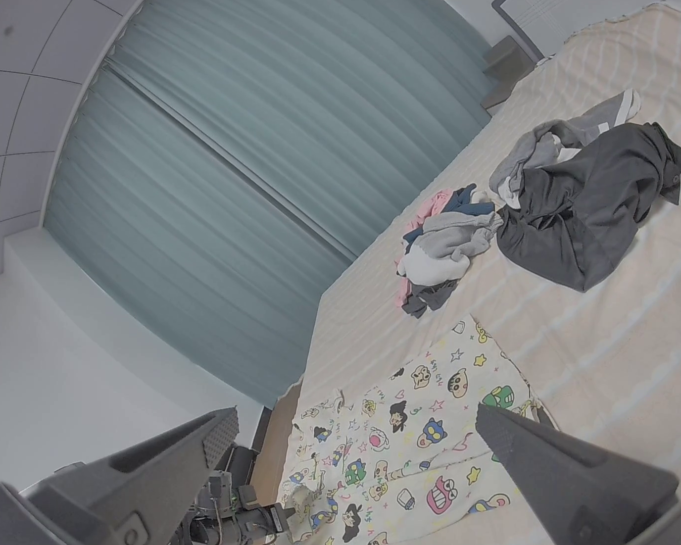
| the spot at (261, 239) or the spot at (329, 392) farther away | The spot at (261, 239) |
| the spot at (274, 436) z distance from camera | 183.8 centimetres |
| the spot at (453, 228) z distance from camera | 57.3 centimetres |
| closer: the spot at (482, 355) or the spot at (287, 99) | The spot at (482, 355) |
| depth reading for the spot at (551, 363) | 26.3 centimetres |
